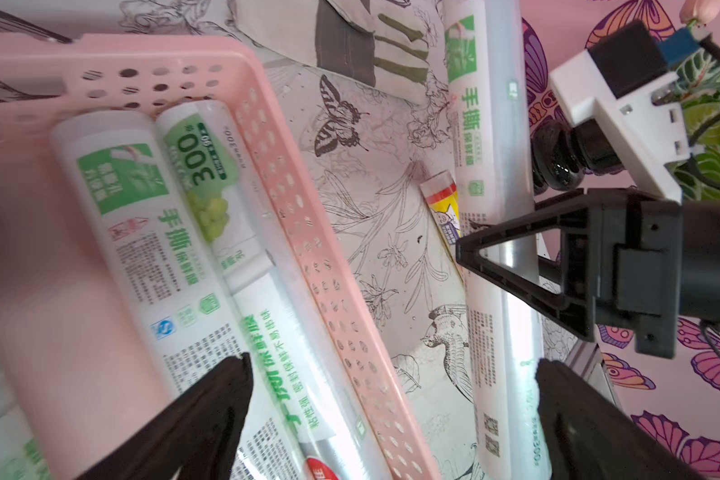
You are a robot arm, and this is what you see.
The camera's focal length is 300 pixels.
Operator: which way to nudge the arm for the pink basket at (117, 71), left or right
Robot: left
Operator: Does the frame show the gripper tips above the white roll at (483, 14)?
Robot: no
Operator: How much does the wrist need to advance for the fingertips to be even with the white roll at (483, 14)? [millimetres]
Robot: 143mm
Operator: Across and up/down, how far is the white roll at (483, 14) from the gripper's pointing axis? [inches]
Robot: 2.0in to the right, then 3.9in up
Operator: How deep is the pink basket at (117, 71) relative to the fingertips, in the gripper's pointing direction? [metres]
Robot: 0.110m
